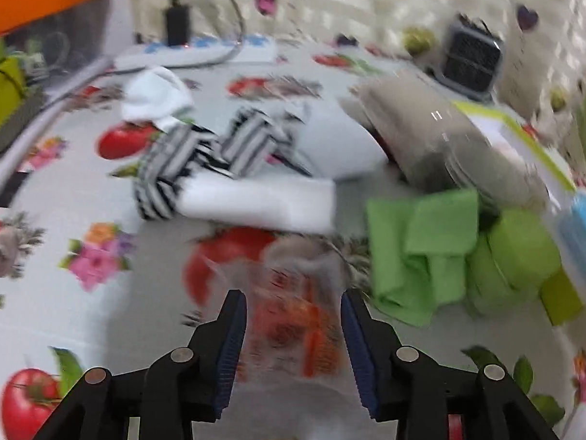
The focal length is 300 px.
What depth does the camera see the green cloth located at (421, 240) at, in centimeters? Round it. 16 cm
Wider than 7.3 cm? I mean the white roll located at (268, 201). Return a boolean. false
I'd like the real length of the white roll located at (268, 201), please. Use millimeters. 99 mm
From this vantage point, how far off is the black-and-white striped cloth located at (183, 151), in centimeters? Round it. 18 cm
